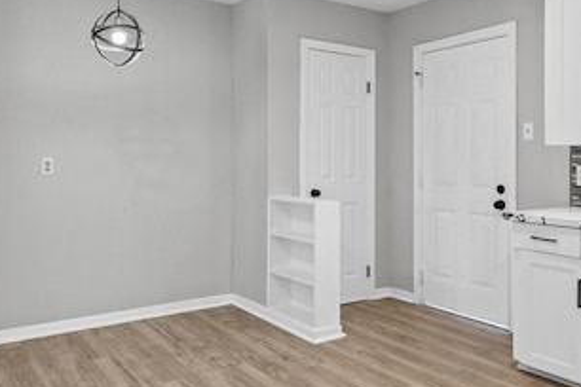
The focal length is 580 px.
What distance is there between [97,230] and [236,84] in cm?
165

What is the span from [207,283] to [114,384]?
5.46ft

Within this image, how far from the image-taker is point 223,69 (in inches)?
195

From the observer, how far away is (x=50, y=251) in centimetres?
427

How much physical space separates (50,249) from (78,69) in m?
1.33

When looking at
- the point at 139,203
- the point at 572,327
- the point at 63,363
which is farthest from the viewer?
the point at 139,203

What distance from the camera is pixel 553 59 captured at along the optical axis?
3.44 m

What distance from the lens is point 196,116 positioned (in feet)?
15.9

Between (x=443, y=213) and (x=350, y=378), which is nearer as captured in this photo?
(x=350, y=378)

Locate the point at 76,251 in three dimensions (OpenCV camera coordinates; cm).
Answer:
(-156, 42, 437)

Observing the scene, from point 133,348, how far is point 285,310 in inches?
44.9

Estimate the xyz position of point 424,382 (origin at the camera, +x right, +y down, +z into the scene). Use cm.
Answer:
(77, 107, 330)

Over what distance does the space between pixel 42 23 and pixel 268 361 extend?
9.30ft

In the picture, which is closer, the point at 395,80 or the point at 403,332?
the point at 403,332

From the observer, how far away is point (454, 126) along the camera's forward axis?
4.58 m

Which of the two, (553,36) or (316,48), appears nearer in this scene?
(553,36)

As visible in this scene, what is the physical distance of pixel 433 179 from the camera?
4.79m

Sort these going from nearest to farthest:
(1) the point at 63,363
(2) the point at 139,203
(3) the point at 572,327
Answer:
(3) the point at 572,327 → (1) the point at 63,363 → (2) the point at 139,203

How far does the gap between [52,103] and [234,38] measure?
1.60 metres

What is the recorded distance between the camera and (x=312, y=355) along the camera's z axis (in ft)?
12.4

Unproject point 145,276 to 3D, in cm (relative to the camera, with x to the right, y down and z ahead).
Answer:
(-114, 64, 467)

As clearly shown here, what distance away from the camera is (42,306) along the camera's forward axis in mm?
4263

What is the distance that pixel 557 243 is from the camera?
10.2 feet
